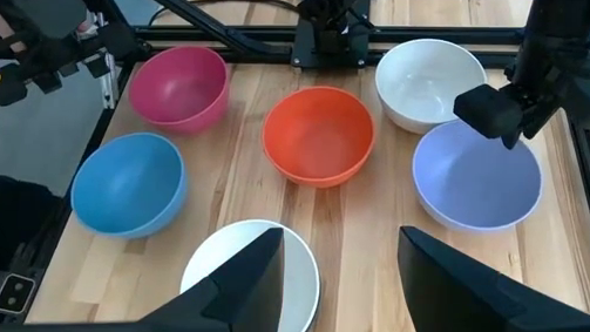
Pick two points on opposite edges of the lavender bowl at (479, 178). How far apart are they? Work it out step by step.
Actual size ≈ 14.8 cm
Opposite edges: (413, 159), (537, 202)
Apparent size = sqrt((537 - 413)^2 + (202 - 159)^2) = 131 px
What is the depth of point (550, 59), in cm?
36.0
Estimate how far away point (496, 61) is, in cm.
62.0
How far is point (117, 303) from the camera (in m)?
0.496
